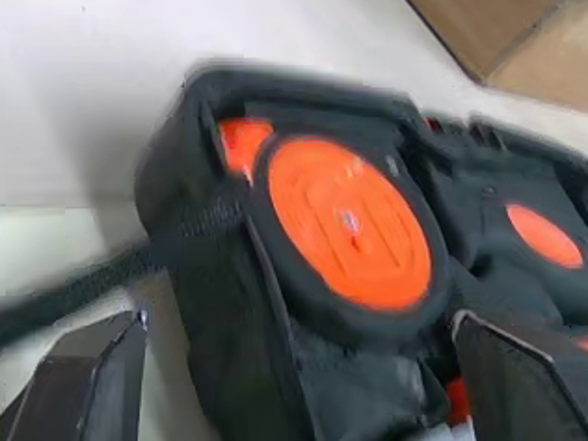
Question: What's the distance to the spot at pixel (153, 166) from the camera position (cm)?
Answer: 15.9 cm.

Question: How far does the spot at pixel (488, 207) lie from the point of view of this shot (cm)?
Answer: 22.1 cm.

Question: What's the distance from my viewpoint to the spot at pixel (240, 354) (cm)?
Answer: 13.5 cm.

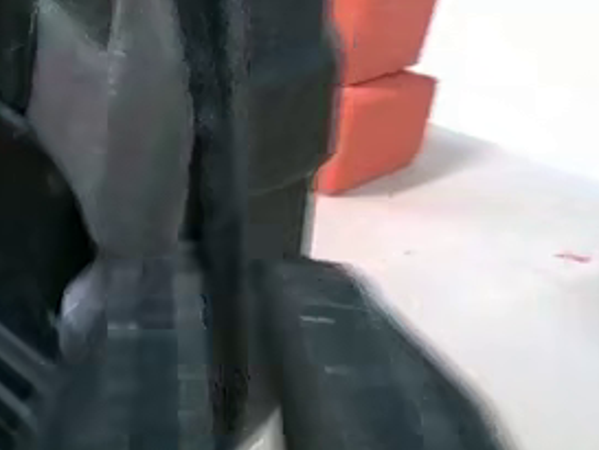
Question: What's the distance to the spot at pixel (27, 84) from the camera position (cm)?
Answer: 11.9 cm.

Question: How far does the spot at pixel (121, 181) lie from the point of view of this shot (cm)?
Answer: 11.0 cm.

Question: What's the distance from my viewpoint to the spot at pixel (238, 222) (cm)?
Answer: 10.6 cm.

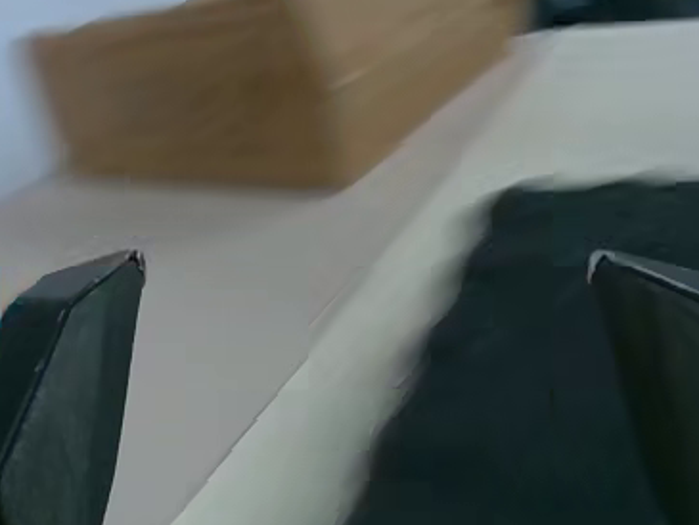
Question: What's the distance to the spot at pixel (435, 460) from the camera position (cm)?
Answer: 22.7 cm.

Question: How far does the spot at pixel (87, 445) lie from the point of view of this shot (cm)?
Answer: 7.7 cm.

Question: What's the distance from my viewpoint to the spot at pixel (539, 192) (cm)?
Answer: 38.7 cm.

